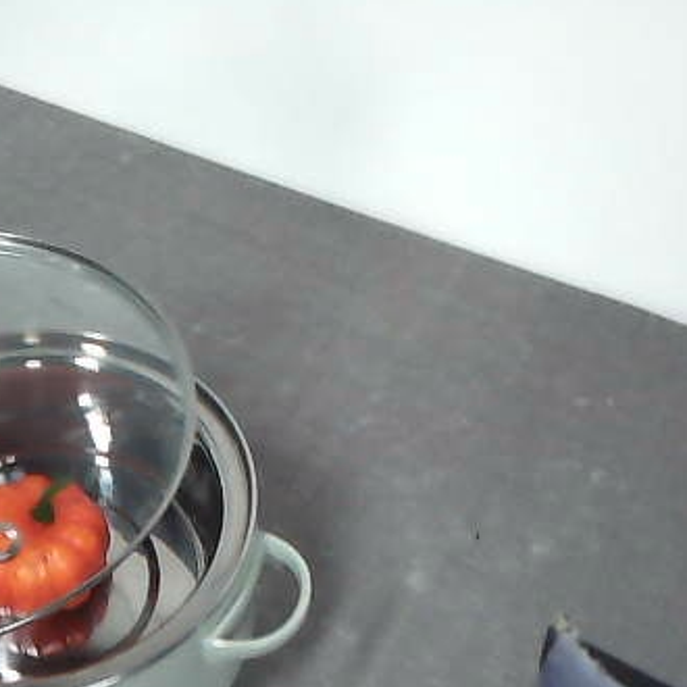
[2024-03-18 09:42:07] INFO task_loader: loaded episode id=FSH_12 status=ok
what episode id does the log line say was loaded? the log says the episode id is FSH_12.
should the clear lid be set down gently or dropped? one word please gently
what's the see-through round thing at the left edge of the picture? a clear pot lid
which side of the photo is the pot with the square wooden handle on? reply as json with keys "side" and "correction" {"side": "left", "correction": "the pot's handle is a rounded pale green loop, not square or wooden"}
Q: how far are the fingertips from the pumpkin at (36, 548)? roughly 37.4 centimeters
